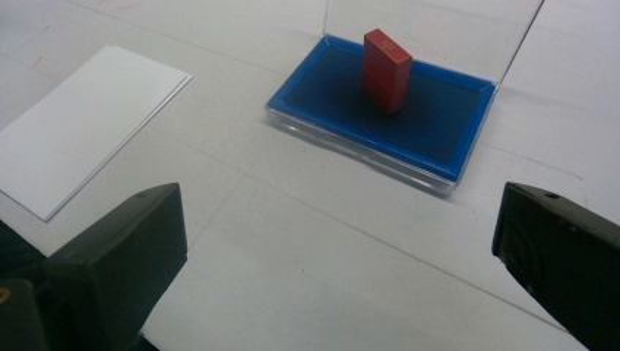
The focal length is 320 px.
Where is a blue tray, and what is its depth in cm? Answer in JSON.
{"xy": [423, 136], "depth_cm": 19.8}
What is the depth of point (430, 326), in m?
0.157
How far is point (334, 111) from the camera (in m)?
0.214
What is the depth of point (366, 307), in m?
0.165
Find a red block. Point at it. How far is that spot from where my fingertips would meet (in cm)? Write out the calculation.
Where the fingertips would meet: pixel (334, 193), depth ~ 11.2 cm
Red block: pixel (388, 60), depth ~ 18.1 cm
Ahead = object depth - fingertip depth = 18.1 - 11.2 = 6.9 cm
Right of the fingertips ~ 3.6 cm
Down from the fingertips ~ -7.2 cm
Distance = sqrt(ahead**2 + right**2 + down**2) = sqrt(6.9**2 + 3.6**2 + (-7.2)**2) = 10.6 cm
